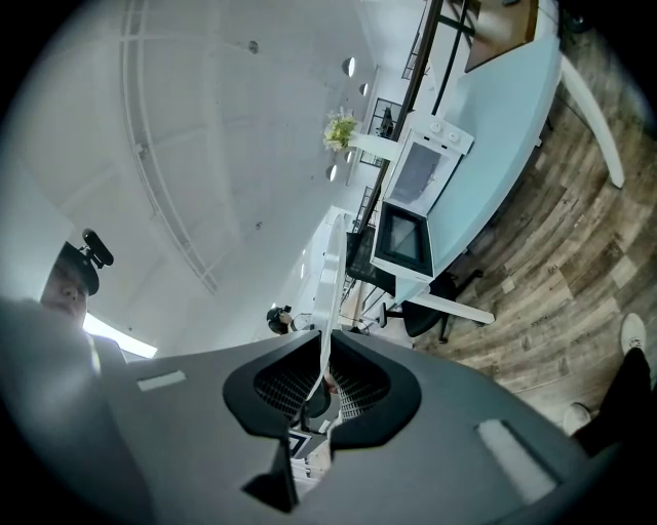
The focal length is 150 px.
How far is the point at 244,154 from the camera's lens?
96.96 inches

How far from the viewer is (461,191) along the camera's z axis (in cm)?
44.0

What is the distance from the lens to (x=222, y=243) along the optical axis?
9.394ft

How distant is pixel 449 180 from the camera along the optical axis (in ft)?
1.76

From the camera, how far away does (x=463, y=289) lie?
1.00m

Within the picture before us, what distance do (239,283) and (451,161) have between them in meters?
3.74

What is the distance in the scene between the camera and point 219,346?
2.41 metres

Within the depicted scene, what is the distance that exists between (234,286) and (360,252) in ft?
9.76

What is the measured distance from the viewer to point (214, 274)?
2.83m

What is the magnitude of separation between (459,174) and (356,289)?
176.0 centimetres

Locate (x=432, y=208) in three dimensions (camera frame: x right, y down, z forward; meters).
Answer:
(0.494, -0.239, 0.641)

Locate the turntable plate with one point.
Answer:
(331,278)

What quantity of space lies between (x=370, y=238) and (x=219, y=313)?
324.3 centimetres

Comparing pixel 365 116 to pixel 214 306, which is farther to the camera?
pixel 365 116

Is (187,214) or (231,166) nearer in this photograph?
(187,214)

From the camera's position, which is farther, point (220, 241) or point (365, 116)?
point (365, 116)

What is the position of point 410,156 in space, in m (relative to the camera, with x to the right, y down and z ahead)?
(0.330, -0.417, 0.522)

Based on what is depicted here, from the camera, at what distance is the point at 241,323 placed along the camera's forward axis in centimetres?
278.3
